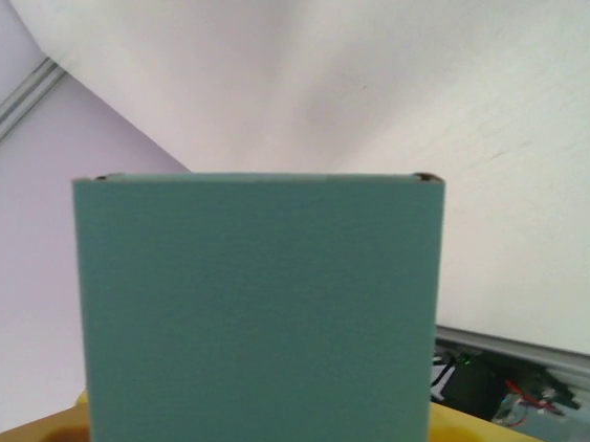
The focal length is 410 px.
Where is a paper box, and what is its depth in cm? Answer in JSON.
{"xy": [259, 335], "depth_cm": 5.1}
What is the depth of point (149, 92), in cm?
49.2
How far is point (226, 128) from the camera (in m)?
0.42
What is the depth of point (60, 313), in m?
0.70
